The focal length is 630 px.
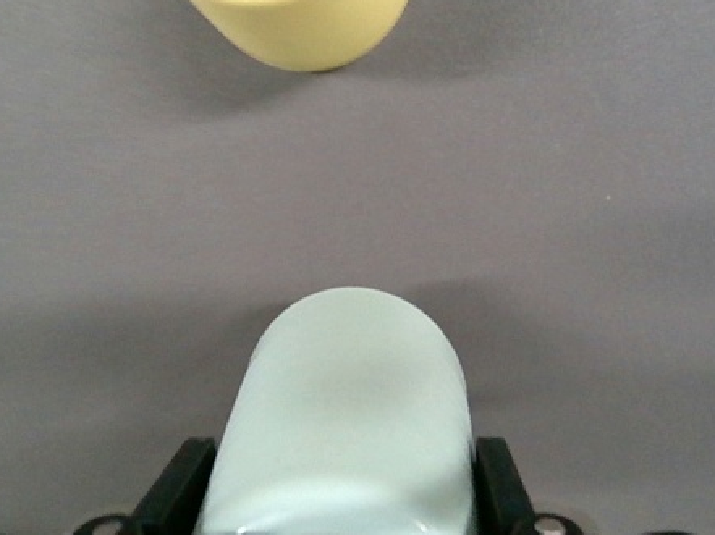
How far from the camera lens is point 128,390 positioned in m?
0.25

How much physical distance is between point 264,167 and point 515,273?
0.325 feet

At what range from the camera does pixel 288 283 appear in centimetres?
23.4

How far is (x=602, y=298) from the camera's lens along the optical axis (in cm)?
23.1

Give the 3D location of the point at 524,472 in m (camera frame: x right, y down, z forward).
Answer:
(0.067, 0.082, 0.249)

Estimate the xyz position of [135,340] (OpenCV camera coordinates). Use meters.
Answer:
(-0.085, 0.028, 0.241)

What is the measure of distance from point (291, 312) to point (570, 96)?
12.1 cm

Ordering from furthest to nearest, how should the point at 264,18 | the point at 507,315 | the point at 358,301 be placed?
the point at 507,315, the point at 358,301, the point at 264,18

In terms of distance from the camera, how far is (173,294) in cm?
23.6

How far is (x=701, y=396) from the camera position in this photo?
0.24 m

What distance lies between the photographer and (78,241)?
233mm

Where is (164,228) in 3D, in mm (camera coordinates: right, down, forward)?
(-71, -14, 230)

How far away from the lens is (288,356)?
0.520 feet

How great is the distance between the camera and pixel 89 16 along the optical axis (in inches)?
8.40

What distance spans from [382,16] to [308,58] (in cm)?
2.6

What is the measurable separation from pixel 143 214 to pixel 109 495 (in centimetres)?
11.8

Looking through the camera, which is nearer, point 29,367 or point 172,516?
point 172,516

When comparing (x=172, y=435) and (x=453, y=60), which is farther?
(x=172, y=435)

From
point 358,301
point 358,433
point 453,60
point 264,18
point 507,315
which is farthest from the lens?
point 507,315

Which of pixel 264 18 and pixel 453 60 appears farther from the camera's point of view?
pixel 453 60

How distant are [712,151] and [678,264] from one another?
42 mm

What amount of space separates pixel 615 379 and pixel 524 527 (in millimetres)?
143

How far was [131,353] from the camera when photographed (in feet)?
0.80
